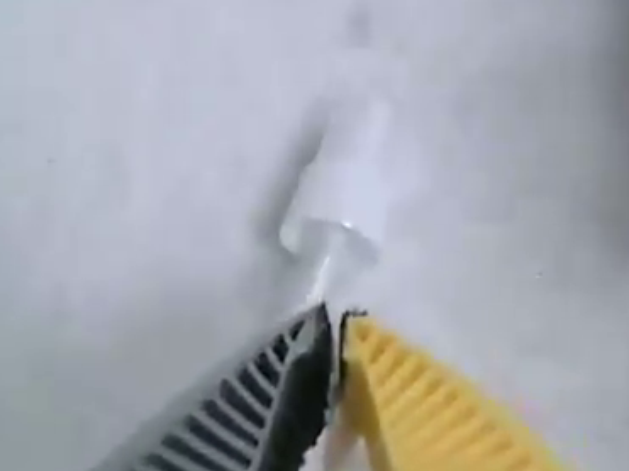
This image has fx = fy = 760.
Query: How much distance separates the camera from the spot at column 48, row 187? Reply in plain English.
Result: From the lens, the spot at column 48, row 187 is about 19.3 cm away.
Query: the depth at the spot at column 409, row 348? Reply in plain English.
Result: The estimated depth of the spot at column 409, row 348 from the camera is 12.2 cm.
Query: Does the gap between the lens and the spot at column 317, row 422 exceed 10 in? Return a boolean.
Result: false
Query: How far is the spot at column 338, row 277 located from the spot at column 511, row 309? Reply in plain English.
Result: A string stretched from the spot at column 338, row 277 to the spot at column 511, row 309 would measure 3.9 cm.
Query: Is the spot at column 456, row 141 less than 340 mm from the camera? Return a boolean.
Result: true
